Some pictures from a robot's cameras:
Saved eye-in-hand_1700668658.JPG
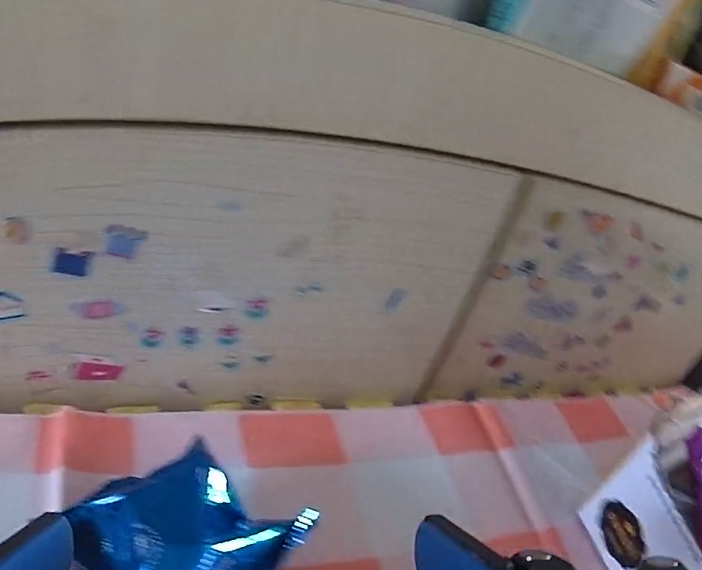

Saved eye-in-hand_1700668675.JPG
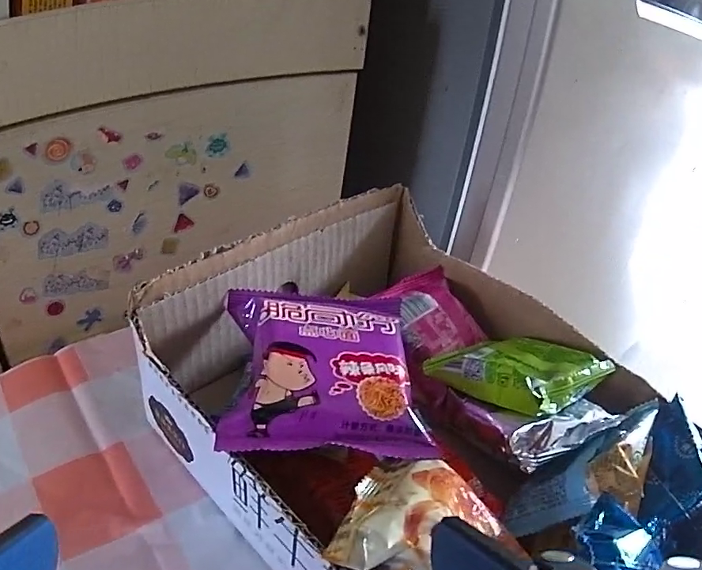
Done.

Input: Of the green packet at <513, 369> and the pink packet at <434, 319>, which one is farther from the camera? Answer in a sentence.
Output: The pink packet, it's more distant.
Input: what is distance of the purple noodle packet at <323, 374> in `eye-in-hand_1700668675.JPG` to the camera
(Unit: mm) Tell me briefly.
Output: Approximately 244 millimeters.
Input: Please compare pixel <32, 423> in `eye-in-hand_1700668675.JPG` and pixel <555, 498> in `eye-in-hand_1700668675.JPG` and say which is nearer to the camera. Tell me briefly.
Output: Should be pixel <555, 498> in `eye-in-hand_1700668675.JPG`.
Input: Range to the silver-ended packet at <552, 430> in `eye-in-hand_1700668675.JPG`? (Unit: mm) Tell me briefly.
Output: 254 millimeters from the camera.
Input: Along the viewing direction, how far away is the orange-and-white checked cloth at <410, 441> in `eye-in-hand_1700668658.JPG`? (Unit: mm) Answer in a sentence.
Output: I'd say 322 millimeters.
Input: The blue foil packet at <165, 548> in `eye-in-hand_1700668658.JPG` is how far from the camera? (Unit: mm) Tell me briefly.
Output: Looks like 184 millimeters.
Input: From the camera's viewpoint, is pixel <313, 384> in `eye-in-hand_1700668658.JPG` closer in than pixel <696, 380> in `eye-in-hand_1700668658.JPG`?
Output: Yes
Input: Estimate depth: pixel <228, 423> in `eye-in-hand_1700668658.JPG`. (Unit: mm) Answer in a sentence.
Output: It's 299 millimeters away.
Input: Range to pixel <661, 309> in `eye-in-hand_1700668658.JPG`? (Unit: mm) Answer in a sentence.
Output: Its depth is about 371 millimeters.
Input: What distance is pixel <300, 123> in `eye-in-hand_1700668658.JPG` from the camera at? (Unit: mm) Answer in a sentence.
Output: I'd say 223 millimeters.
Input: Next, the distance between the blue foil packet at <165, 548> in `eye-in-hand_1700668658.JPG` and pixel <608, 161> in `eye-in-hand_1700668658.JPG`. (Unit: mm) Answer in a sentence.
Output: I'd say 267 millimeters.
